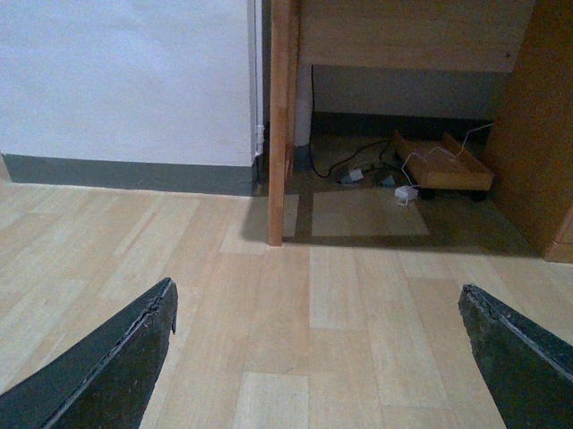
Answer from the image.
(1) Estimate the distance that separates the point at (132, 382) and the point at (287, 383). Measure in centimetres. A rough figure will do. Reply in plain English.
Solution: Around 61 cm, point to point.
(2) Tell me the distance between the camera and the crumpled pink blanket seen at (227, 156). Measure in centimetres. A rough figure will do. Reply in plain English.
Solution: This image doesn't seem to have a crumpled pink blanket in it.
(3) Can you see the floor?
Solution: Yes
